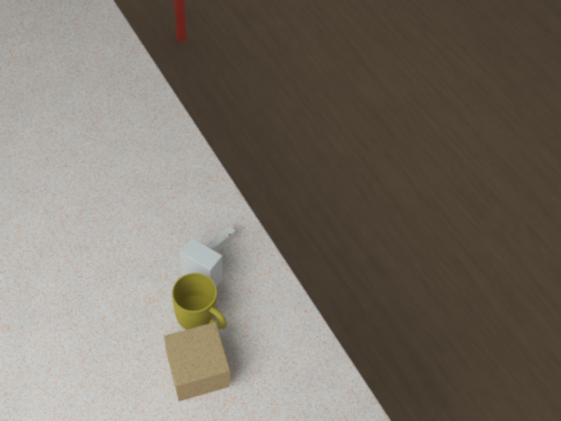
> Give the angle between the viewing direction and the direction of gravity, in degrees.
Approximately 35°
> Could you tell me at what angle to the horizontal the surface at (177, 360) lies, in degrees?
Approximately 0°
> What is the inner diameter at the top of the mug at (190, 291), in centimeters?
Approximately 6.8 cm
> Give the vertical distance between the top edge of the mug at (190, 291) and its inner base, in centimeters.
Approximately 7.4 cm
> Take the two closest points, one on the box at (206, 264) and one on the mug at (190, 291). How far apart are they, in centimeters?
Approximately 0.9 cm
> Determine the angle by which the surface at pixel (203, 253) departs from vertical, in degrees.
Approximately 90°
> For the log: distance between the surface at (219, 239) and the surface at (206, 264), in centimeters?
Approximately 10.7 cm
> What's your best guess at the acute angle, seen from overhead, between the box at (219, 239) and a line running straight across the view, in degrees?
Approximately 46°
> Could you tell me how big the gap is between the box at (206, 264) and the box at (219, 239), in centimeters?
Approximately 3.1 cm
